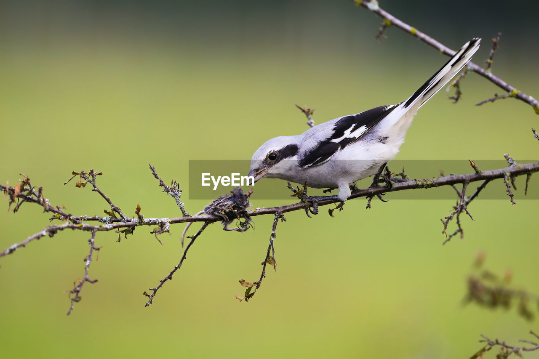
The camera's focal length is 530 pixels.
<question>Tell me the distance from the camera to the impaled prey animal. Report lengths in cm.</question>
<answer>46.6 centimeters.</answer>
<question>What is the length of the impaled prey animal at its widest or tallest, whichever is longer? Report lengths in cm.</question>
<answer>6.5 centimeters.</answer>
